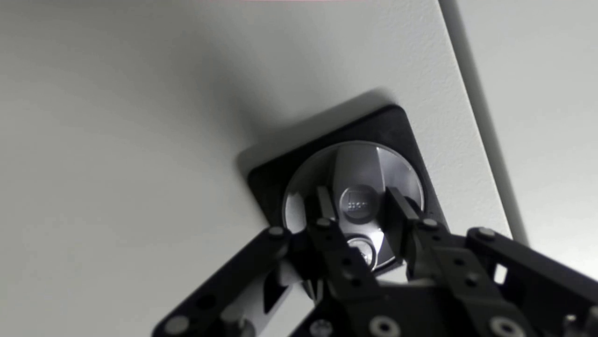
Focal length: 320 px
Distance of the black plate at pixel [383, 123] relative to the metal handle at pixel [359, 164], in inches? 0.9 in
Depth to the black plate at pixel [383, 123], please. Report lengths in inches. 6.2 in
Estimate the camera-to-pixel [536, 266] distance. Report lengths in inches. 3.9 in
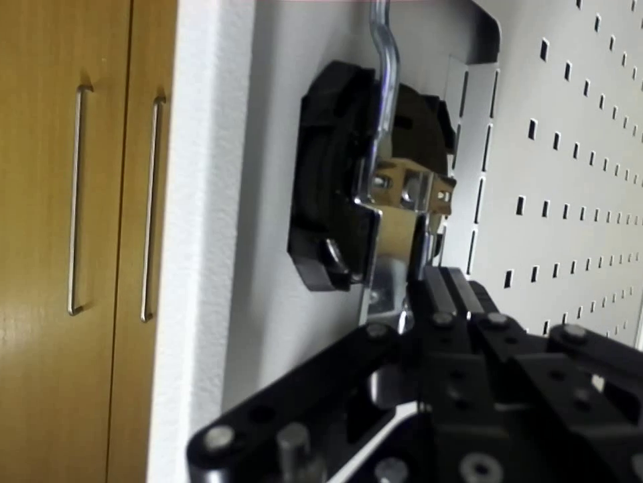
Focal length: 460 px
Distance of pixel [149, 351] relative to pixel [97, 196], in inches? 19.4 in
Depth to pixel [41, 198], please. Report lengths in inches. 57.8 in
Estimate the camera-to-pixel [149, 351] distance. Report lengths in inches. 56.9 in
